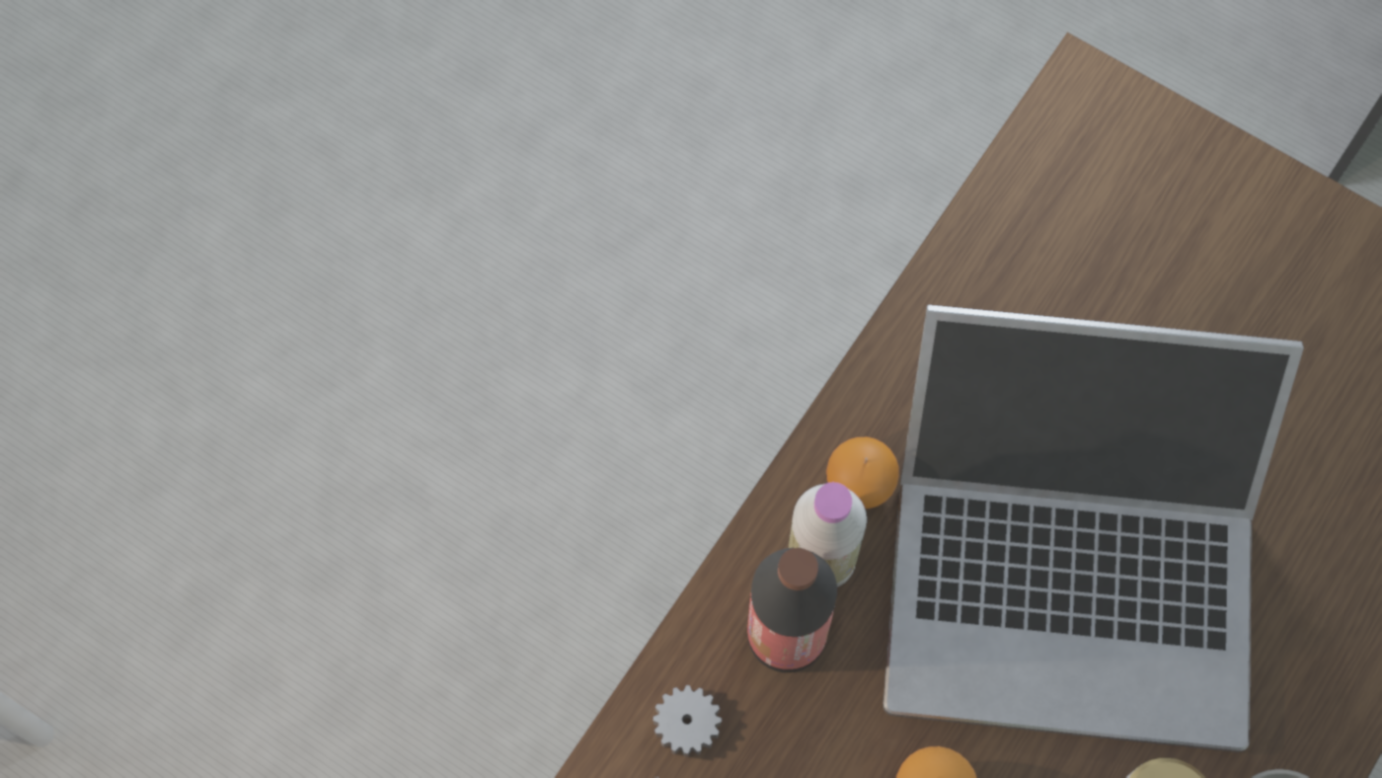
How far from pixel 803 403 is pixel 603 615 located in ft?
1.178

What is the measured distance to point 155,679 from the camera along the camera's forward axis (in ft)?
7.838

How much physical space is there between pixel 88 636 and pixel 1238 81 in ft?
5.255

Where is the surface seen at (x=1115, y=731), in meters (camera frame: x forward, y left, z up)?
(1.707, -0.355, -0.286)

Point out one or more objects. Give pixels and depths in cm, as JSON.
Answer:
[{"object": "bottle", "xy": [791, 609], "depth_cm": 158.1}, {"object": "gear", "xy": [692, 731], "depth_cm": 170.4}]

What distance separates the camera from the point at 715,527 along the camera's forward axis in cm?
245.2

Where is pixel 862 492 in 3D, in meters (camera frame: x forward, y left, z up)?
(1.743, -0.146, -0.088)

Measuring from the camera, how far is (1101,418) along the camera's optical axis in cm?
171.9

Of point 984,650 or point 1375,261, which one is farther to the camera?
point 1375,261

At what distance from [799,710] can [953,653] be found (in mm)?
139

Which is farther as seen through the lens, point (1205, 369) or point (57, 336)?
point (57, 336)

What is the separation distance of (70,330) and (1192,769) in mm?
1545

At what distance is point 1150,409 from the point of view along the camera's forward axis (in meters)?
1.708

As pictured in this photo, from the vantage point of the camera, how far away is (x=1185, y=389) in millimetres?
1693

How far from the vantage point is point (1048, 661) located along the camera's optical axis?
1728mm

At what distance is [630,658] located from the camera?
2396mm

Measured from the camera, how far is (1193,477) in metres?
1.749

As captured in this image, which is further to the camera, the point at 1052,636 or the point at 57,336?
the point at 57,336
